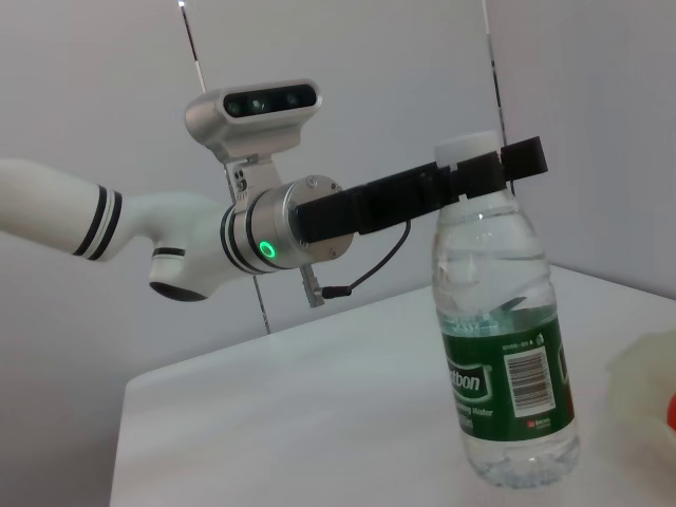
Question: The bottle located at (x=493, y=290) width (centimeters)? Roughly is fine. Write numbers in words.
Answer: Six centimetres

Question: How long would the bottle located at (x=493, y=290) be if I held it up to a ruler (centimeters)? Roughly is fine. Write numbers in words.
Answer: Sixteen centimetres

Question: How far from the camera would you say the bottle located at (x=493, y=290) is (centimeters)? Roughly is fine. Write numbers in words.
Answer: Thirty-four centimetres

